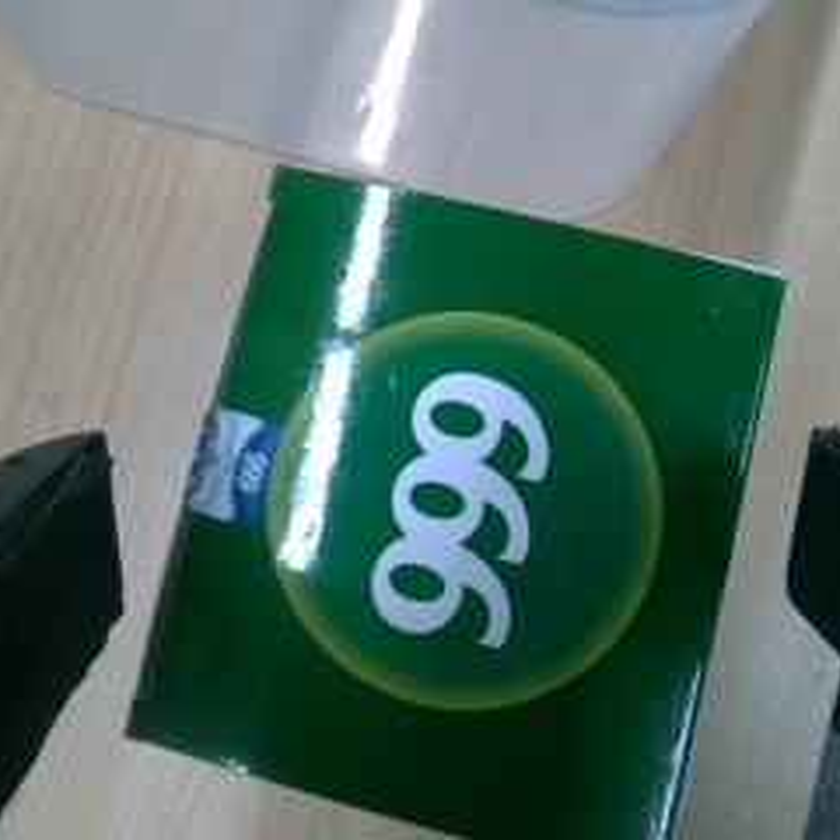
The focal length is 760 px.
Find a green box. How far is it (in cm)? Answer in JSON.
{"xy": [432, 624], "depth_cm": 10.5}
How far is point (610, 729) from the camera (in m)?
0.102
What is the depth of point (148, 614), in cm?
18.7
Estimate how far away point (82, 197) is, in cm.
20.0
